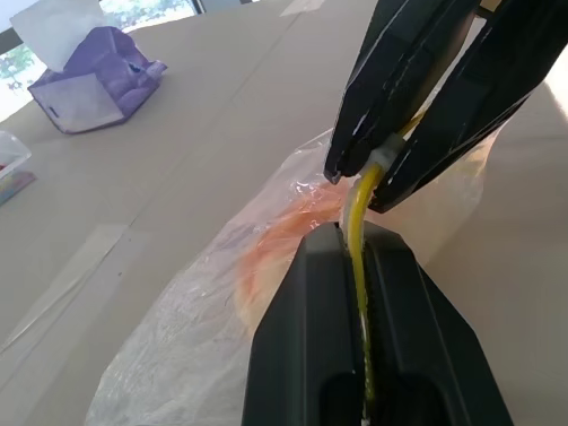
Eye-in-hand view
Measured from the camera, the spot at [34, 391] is 0.231 m away.
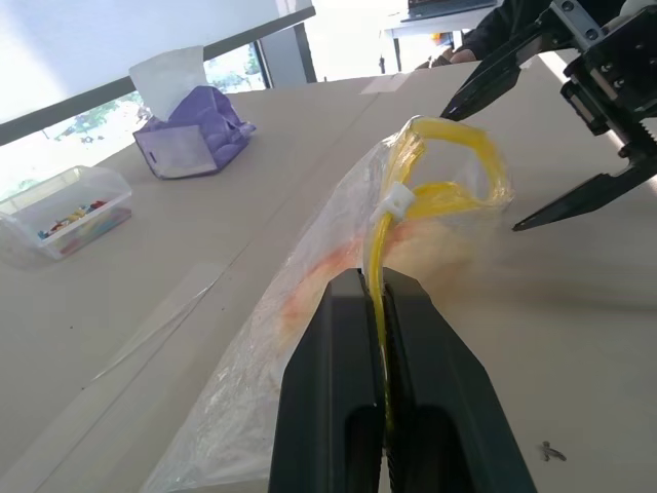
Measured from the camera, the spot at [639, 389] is 0.158 m away.
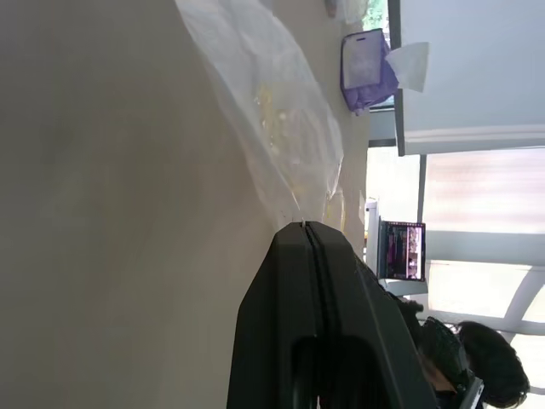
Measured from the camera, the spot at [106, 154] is 0.117 m away.
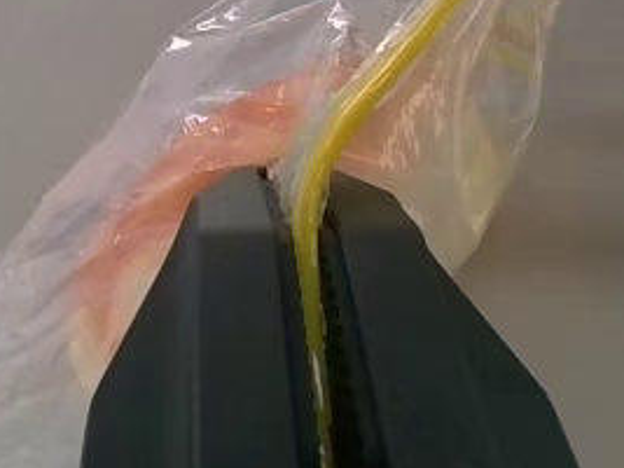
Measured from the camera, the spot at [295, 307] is 0.074 m away.
